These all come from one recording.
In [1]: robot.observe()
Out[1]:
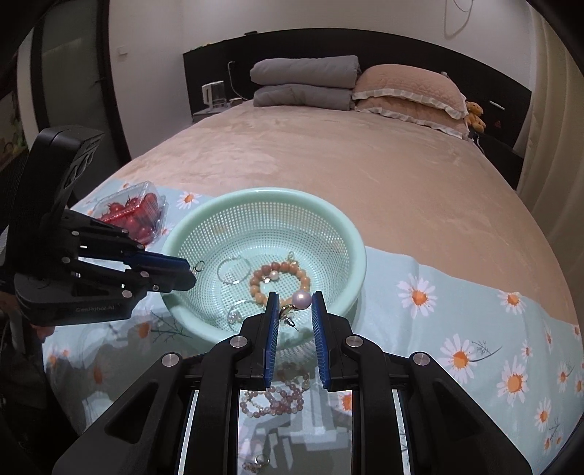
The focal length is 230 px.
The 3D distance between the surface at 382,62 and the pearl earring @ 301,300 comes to 165.7 cm.
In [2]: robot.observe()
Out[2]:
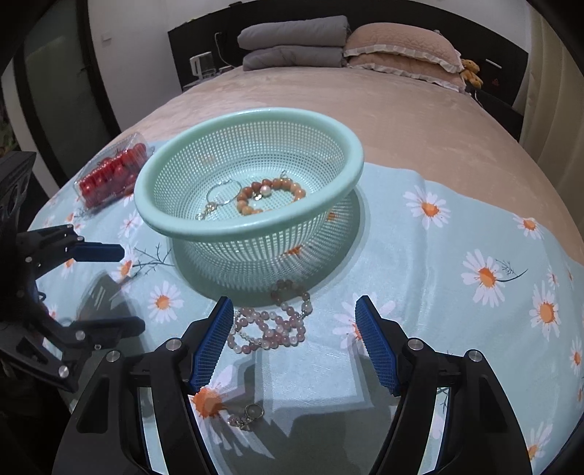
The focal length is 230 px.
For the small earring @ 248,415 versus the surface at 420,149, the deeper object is the surface at 420,149.
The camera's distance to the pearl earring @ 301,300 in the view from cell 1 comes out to 12.5 cm.
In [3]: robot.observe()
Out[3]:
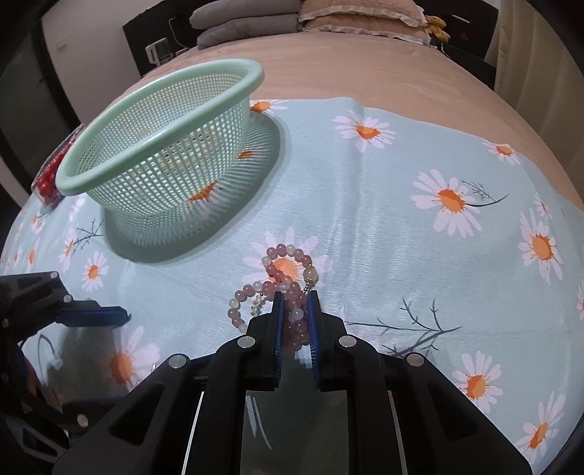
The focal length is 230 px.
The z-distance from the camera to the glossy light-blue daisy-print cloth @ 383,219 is 13.7 cm.
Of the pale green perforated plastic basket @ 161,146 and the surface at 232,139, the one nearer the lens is the pale green perforated plastic basket @ 161,146.
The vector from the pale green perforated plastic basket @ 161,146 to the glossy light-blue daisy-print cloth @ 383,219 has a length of 13.9 cm.
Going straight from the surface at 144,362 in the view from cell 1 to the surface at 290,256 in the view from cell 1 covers 23.4 cm.
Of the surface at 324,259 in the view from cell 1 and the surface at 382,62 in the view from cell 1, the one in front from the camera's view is the surface at 324,259 in the view from cell 1.
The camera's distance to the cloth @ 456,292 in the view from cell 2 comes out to 15.4 cm.
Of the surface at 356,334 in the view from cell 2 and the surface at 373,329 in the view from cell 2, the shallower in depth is the surface at 373,329 in the view from cell 2.
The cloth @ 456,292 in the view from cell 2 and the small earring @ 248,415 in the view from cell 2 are 19.2 cm apart.
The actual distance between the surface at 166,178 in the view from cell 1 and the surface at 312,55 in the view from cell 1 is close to 145.8 cm.
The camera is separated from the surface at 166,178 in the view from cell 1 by 51.1 cm.
